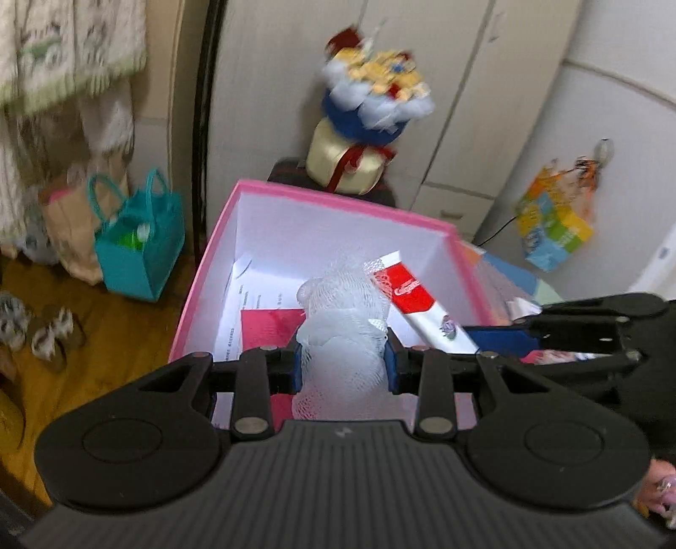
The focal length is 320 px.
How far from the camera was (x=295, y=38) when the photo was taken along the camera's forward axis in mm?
664

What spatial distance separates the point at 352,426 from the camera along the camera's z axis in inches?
2.32

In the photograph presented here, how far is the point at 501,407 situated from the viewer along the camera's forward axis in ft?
0.199

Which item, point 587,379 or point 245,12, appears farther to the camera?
point 245,12

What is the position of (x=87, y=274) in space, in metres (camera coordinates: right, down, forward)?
(-0.800, 0.044, 0.756)

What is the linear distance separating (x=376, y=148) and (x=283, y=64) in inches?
13.65

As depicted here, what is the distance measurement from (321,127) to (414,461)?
2.531 ft

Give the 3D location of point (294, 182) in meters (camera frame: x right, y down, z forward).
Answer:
(-0.118, -0.196, 0.776)

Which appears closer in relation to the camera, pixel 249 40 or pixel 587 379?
pixel 587 379

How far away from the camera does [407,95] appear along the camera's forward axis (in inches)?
22.82

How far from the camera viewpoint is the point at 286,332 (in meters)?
0.281

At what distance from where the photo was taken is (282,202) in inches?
10.58

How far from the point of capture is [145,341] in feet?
2.827

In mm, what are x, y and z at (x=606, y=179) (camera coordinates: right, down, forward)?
(742, -226, 623)

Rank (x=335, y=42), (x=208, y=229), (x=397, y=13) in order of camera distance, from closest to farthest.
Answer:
(x=335, y=42), (x=397, y=13), (x=208, y=229)

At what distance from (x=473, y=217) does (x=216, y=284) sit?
1.147 meters

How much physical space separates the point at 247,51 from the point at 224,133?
25.0cm

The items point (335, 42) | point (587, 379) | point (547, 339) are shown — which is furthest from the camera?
point (335, 42)

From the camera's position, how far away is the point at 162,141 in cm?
89.4

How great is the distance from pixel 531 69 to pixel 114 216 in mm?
1391

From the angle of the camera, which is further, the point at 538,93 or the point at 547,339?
the point at 538,93

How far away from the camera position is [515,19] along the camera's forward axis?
633 mm

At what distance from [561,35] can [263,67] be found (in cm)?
98.2
